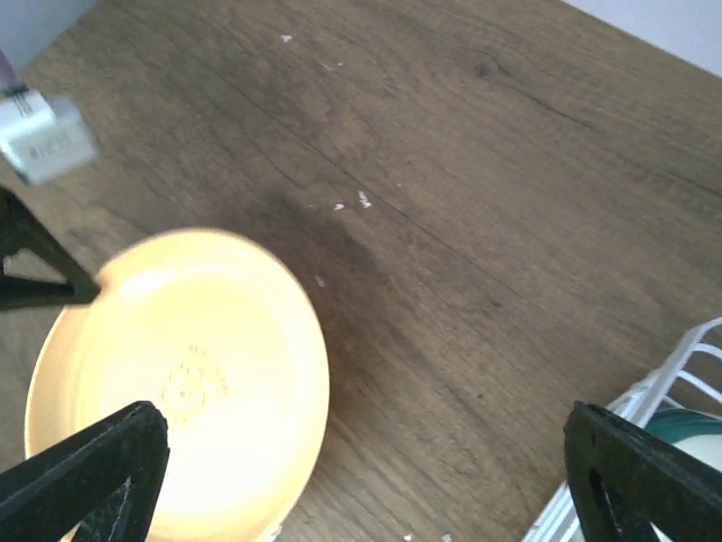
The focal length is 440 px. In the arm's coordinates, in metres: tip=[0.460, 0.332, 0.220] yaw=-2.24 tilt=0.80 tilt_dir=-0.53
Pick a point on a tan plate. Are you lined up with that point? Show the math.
Tan plate: at (201, 328)
Spot straight below the gripper: (409, 432)
Error right in the image ≈ -0.136 m
Error up in the image ≈ 0.064 m
Image right, in the arm's axes = (cos(yaw), sin(yaw)) = (cos(-2.24), sin(-2.24)) = (-0.620, -0.784)
Image up, in the arm's axes = (-sin(yaw), cos(yaw)) = (0.784, -0.620)
Move = error right × image right + error up × image up = -0.136 × (-0.620, -0.784) + 0.064 × (0.784, -0.620) = (0.134, 0.067) m
Target = tip + move = (0.460, 0.332) + (0.134, 0.067) = (0.594, 0.399) m
Distance to move = √(0.134² + 0.067²) = 0.150 m
Lined up (within 0.02 m)? 0.150 ≥ 0.02, so no
